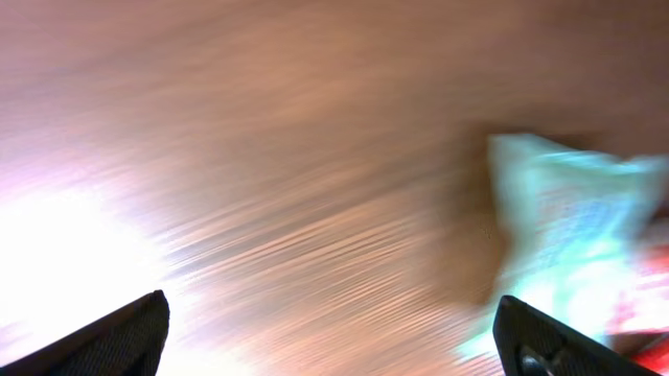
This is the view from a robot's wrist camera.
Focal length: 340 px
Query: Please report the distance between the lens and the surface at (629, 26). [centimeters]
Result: 20.0 centimeters or so.
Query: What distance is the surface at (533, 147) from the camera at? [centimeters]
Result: 19.9 centimeters, roughly.
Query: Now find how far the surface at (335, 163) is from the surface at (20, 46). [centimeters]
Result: They're about 20.5 centimeters apart.
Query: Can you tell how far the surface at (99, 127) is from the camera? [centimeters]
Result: Close to 21.0 centimeters.
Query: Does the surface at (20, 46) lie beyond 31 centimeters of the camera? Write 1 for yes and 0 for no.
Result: 0
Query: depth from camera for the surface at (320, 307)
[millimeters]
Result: Its depth is about 217 millimeters.
